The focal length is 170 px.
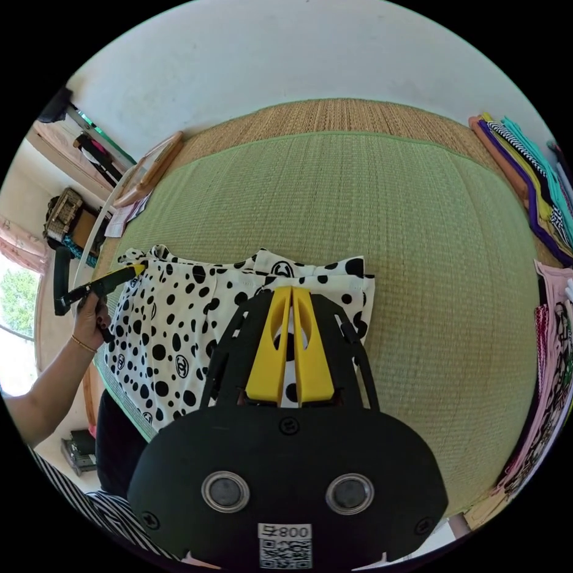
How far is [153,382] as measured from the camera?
0.243 meters

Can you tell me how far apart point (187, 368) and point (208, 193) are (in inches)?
15.19

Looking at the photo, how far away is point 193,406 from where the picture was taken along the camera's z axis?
211 millimetres

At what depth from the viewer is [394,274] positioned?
7.94 inches

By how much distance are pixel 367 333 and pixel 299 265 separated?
127 mm

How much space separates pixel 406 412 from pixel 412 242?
9.09 inches

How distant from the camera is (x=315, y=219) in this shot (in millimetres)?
259

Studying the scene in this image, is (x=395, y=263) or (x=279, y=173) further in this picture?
(x=279, y=173)

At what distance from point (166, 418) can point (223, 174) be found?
0.562 m

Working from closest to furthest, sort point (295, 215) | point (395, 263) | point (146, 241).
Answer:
point (395, 263), point (295, 215), point (146, 241)

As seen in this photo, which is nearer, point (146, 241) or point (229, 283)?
point (229, 283)

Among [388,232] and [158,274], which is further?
[158,274]

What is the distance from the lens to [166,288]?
305mm

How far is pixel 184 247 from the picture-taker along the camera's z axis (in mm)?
336

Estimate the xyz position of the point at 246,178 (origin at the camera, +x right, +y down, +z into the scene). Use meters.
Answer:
(-0.092, -0.243, 0.340)

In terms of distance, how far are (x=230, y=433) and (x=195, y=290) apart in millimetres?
282

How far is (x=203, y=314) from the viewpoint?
0.254 meters

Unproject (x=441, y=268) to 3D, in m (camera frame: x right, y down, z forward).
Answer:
(0.218, -0.029, 0.181)

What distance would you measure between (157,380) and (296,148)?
56.9cm

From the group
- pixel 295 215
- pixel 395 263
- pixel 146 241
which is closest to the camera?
pixel 395 263

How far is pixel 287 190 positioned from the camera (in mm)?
294

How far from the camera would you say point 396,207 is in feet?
0.740

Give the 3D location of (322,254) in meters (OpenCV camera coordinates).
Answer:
(0.050, -0.046, 0.240)
